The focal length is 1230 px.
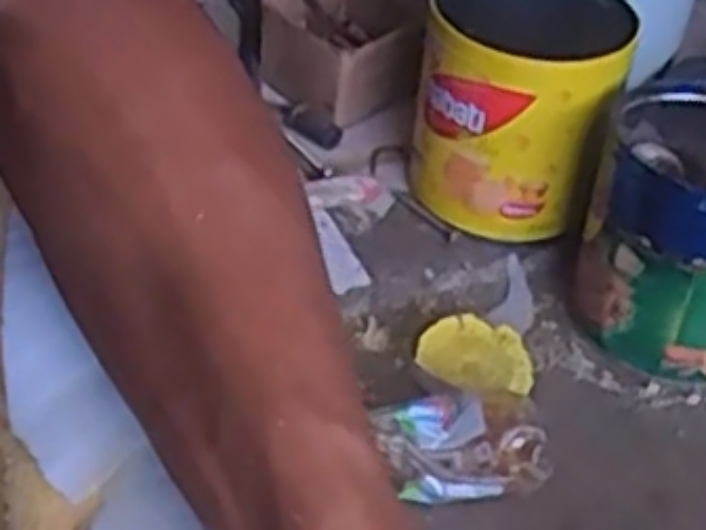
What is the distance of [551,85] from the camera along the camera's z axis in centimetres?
83.2

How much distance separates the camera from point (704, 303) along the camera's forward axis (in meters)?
0.796

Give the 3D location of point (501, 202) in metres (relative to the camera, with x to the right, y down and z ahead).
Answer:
(0.108, -0.045, 0.897)

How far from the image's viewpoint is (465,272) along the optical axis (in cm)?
91.8

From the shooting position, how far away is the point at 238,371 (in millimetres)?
294

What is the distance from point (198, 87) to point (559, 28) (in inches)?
25.75

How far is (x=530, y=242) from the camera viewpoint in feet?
3.009

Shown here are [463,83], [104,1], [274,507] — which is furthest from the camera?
[463,83]

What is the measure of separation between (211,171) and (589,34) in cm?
66.5

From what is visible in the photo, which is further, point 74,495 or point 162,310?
point 74,495

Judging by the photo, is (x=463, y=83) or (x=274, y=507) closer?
(x=274, y=507)

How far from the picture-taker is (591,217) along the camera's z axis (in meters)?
0.903

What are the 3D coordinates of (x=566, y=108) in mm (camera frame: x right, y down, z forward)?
(147, -108, 851)

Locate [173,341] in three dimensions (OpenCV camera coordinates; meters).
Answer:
(-0.045, 0.019, 0.309)

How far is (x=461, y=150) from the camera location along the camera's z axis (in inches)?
35.07

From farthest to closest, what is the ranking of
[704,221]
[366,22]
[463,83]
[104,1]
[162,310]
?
[366,22] → [463,83] → [704,221] → [104,1] → [162,310]

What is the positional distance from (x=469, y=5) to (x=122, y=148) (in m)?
0.679

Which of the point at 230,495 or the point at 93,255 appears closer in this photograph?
the point at 230,495

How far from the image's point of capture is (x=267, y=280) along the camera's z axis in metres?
0.305

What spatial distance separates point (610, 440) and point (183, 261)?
21.80 inches

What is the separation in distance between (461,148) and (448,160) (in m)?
0.018

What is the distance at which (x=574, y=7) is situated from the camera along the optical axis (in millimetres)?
929
